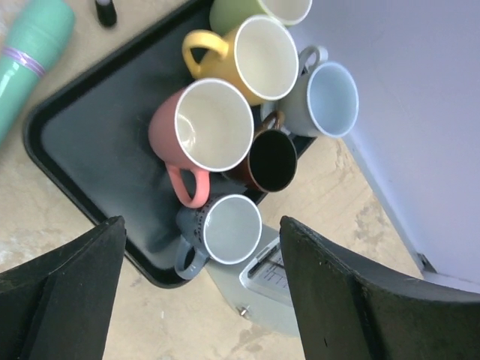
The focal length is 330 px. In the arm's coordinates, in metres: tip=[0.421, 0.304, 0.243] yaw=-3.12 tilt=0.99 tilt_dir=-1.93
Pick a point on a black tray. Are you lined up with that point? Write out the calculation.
Black tray: pixel (83, 142)
Spot straight below the gripper: (98, 223)
Error right in the picture ≈ -0.018 m
Error up in the picture ≈ 0.083 m
Picture right, in the arm's axes = (cos(yaw), sin(yaw)) = (cos(-3.12), sin(-3.12)) = (-1.000, -0.022)
Picture up, in the arm's axes = (-sin(yaw), cos(yaw)) = (0.022, -1.000)
Move = error right × picture right + error up × picture up = -0.018 × (-1.000, -0.022) + 0.083 × (0.022, -1.000) = (0.020, -0.083) m
Target = tip + move = (0.421, 0.304) + (0.020, -0.083) = (0.441, 0.221) m
Distance to move = √(0.020² + (-0.083)²) = 0.085 m
Lined up (within 0.02 m)? 0.085 ≥ 0.02, so no
